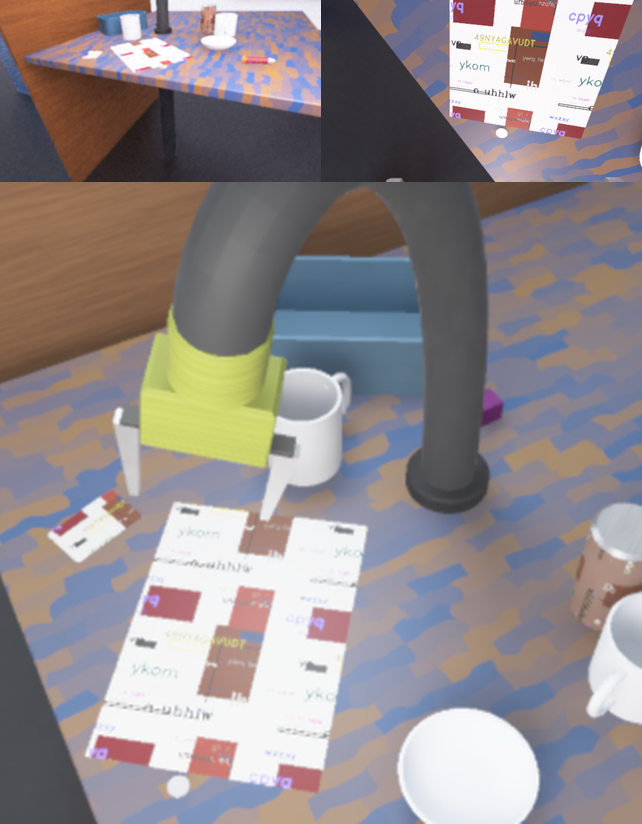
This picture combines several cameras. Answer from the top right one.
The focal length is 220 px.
- Would the point at (438, 3) be more than 0.2 m from the camera in this shot? Answer yes or no.
- Yes
- Which object, the point at (327, 164) or the coin at (501, 132), has more distance to the camera?
- The point at (327, 164)
- Depth estimate for the point at (538, 103), please. No need to be exact.
- 0.3 m
- Straight-line distance, the coin at (501, 132) to the point at (327, 164)? No need to be exact.
- 2.3 m
- Seen from the camera, which is farther off, the point at (331, 157) or the point at (403, 72)?
- The point at (331, 157)
- what is distance between the point at (456, 153) and the point at (403, 72)
No need to be exact.
- 0.7 m
- what depth is the point at (388, 140) at
No need to be exact.
- 1.7 m
